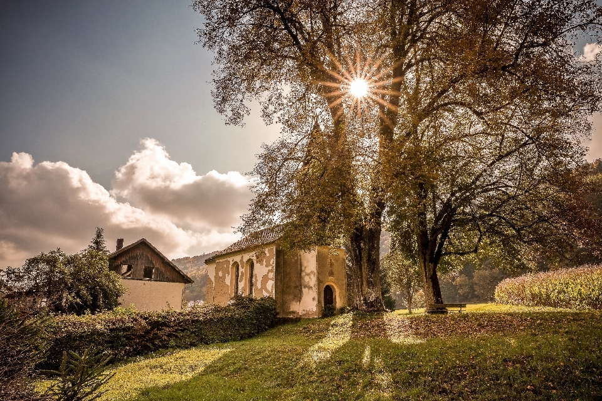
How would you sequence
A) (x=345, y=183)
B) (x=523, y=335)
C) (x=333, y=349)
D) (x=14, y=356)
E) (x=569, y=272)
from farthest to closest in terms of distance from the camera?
(x=569, y=272), (x=345, y=183), (x=333, y=349), (x=523, y=335), (x=14, y=356)

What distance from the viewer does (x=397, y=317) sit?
15.1 metres

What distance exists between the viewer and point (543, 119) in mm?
14406

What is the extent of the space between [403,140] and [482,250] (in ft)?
28.4

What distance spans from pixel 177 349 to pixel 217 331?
2.87 meters

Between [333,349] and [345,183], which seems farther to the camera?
[345,183]

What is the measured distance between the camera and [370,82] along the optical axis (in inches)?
645

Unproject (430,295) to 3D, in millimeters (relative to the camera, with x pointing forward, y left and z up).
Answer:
(17312, -6994, -5131)

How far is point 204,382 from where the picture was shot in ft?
33.5

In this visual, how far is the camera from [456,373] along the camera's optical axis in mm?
7934

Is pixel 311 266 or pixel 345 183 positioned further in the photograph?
pixel 311 266

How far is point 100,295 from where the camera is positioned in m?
23.3

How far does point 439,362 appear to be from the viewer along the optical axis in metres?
8.64

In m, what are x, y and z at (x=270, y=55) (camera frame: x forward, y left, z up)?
(16.14, 1.53, 7.31)

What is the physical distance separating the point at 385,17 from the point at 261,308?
1912 cm

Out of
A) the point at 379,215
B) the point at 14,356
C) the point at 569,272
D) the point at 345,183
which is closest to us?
the point at 14,356

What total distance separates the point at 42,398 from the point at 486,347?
10.0 metres

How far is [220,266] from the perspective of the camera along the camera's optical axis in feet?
100.0

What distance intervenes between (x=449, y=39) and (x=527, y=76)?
11.2ft

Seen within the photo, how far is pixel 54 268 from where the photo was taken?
20.0 m

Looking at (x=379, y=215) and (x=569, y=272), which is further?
(x=569, y=272)

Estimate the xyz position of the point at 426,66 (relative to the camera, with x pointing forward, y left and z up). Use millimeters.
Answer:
(17344, -6769, 7244)

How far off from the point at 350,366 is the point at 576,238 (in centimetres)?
1216
